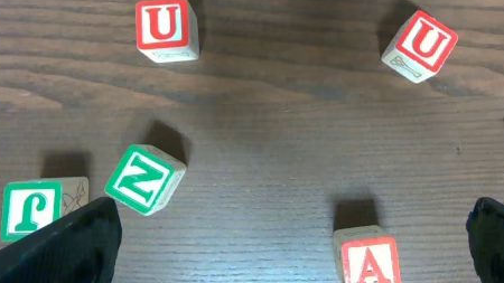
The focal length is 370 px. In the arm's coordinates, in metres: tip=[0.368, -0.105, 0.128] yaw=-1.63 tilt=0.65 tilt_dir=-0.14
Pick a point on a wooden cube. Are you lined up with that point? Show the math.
Wooden cube: at (363, 245)
Where the gripper would land if it went straight down: (274, 186)
Gap right in the picture ≈ 0.048 m
Gap up in the picture ≈ -0.029 m
Picture right, in the arm's axes = (cos(yaw), sin(yaw)) = (cos(-1.63), sin(-1.63)) = (-0.059, -0.998)
Picture up, in the arm's axes = (-sin(yaw), cos(yaw)) = (0.998, -0.059)
Move = gap right × picture right + gap up × picture up = 0.048 × (-0.059, -0.998) + (-0.029) × (0.998, -0.059) = (-0.032, -0.046) m
New position = tip + move = (0.368, -0.105) + (-0.032, -0.046) = (0.336, -0.151) m
Length of the move = √((-0.032)² + (-0.046)²) = 0.056 m
Lined up (within 0.02 m)? 0.056 ≥ 0.02, so no
